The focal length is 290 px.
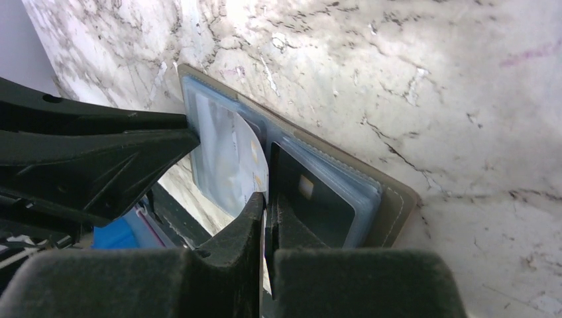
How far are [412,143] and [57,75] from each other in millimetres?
663

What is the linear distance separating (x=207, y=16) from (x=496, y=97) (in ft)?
0.428

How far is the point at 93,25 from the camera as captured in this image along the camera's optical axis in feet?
0.888

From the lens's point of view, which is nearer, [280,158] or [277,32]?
[277,32]

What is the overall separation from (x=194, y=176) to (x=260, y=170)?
86 millimetres

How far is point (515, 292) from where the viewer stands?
0.095 meters

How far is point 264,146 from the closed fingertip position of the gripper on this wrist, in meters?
0.026

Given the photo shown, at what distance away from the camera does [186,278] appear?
3.1cm

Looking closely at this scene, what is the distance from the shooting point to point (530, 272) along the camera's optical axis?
0.088m

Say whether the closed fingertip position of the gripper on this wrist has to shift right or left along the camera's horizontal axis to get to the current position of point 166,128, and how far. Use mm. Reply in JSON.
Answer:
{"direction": "left", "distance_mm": 72}

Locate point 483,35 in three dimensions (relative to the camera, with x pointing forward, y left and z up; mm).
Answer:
(71, -50, 32)

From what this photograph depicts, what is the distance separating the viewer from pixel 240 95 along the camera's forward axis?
153 millimetres

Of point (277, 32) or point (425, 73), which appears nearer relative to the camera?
point (425, 73)

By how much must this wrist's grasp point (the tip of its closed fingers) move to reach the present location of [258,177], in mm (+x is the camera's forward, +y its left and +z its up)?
(15, 7, 9)

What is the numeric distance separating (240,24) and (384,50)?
7.1 centimetres

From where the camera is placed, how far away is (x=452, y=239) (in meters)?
0.102

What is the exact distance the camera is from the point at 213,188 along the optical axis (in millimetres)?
209

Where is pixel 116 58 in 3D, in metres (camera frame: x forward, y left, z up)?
(0.266, 0.156, 0.096)

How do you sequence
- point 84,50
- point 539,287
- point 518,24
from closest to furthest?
point 518,24 → point 539,287 → point 84,50

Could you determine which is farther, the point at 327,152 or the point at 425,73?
the point at 327,152

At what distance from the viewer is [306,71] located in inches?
4.57

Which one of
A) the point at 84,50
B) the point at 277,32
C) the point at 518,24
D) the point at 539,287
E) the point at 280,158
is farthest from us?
the point at 84,50

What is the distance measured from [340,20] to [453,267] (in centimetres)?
9.9

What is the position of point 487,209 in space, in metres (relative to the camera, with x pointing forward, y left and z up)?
(0.089, -0.064, -0.015)

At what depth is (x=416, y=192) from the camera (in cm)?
10.4

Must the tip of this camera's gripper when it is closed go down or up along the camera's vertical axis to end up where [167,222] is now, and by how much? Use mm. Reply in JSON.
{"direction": "down", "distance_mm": 68}

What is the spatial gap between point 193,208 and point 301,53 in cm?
23.3
